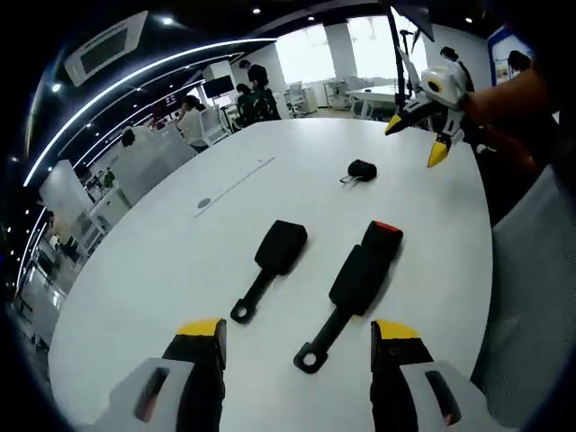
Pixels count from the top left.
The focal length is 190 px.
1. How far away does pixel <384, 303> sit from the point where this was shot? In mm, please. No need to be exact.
194 mm.
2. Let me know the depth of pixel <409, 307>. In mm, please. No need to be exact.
182 mm.
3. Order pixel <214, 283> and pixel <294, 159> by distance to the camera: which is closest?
Pixel <214, 283>.
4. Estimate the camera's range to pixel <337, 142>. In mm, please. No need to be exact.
539 mm.
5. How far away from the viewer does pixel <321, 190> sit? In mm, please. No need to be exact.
371 mm.
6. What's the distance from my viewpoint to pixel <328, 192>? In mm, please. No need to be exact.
362 mm.
